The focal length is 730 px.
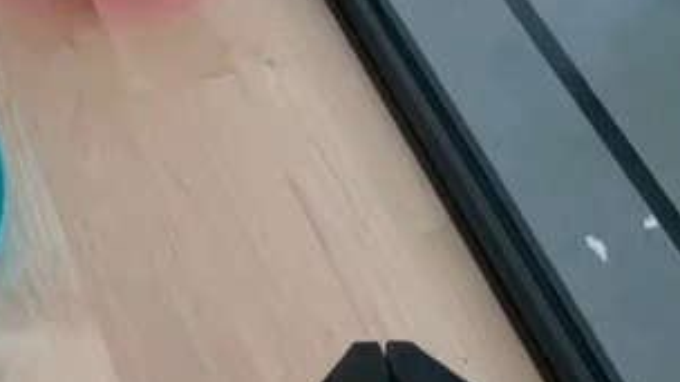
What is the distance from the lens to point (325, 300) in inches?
11.38

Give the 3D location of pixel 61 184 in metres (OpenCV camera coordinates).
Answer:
(-0.109, -0.003, 0.280)

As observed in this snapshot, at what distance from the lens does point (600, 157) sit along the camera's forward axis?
1.738 meters

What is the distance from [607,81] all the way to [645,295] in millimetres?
604

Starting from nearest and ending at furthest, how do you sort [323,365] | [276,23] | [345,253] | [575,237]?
1. [323,365]
2. [345,253]
3. [276,23]
4. [575,237]

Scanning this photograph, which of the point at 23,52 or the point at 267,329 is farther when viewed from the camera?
the point at 23,52

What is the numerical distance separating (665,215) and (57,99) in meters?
1.654

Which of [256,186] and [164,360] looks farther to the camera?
[256,186]

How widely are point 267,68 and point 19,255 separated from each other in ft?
0.471

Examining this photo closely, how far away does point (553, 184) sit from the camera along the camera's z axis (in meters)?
1.646

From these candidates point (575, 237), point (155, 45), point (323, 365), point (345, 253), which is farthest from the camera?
point (575, 237)

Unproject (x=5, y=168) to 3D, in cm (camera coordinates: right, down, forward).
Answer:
(-13.0, -0.9, 27.7)

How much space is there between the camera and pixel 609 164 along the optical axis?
173.7cm

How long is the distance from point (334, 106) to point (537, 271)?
0.390 ft

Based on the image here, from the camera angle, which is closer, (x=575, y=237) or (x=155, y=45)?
(x=155, y=45)

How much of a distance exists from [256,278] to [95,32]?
0.136 metres

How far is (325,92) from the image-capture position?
0.347 m

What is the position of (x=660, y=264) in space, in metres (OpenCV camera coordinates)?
(0.708, 0.165, 1.622)

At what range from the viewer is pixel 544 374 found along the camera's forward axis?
0.980ft

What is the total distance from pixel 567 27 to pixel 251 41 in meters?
1.765

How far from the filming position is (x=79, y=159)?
28.8 cm

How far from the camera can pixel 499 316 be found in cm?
31.1

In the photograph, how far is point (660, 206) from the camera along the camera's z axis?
5.627ft
